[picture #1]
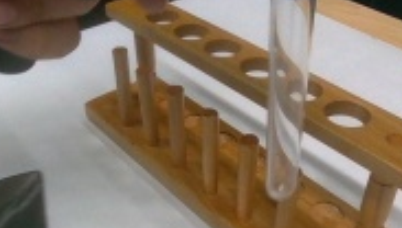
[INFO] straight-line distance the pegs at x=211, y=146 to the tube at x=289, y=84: 4 inches
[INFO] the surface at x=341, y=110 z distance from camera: 10 inches
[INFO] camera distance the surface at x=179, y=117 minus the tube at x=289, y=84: 5 inches
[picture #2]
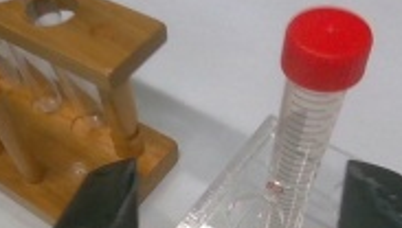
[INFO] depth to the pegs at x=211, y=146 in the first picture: 11 inches
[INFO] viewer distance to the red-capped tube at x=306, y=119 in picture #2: 5 inches
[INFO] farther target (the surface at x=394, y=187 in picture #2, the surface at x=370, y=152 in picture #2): the surface at x=370, y=152 in picture #2
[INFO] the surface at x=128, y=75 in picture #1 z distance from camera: 13 inches
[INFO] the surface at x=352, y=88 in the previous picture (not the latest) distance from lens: 16 inches
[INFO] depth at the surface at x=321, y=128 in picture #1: 9 inches
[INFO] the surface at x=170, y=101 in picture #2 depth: 11 inches
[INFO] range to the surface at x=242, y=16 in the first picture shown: 21 inches
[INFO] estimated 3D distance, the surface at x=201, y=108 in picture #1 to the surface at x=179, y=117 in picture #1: 3 inches
